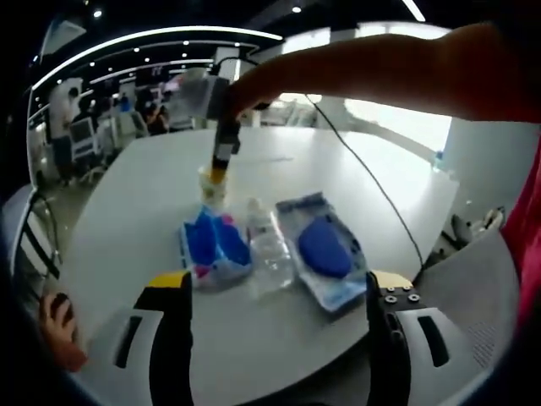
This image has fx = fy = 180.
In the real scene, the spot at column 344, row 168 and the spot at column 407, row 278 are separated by 19.9 inches, point to point.
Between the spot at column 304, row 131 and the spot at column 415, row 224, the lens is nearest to the spot at column 415, row 224.
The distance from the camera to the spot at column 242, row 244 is 11.2 inches.
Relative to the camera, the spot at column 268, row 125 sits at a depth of 110.9 inches.
